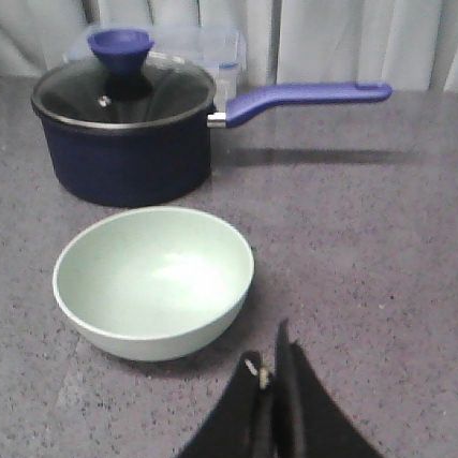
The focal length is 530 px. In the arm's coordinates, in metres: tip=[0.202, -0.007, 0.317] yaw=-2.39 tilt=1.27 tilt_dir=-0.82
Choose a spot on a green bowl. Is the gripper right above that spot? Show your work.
Green bowl: pixel (153, 279)
Going straight down, the gripper lands: below the image
Offset right in the image ≈ -0.092 m
Offset up in the image ≈ 0.244 m
Image right, in the arm's axes = (cos(yaw), sin(yaw)) = (cos(-2.39), sin(-2.39)) = (-0.731, -0.683)
Image up, in the arm's axes = (-sin(yaw), cos(yaw)) = (0.683, -0.731)
Move = offset right · image right + offset up · image up = -0.092 · (-0.731, -0.683) + 0.244 · (0.683, -0.731) = (0.234, -0.116) m
Goal = tip + move = (0.202, -0.007) + (0.234, -0.116) = (0.436, -0.123) m
Distance to move = √(0.234² + (-0.116)²) = 0.261 m
Lined up (within 0.02 m)? 0.261 ≥ 0.02, so no
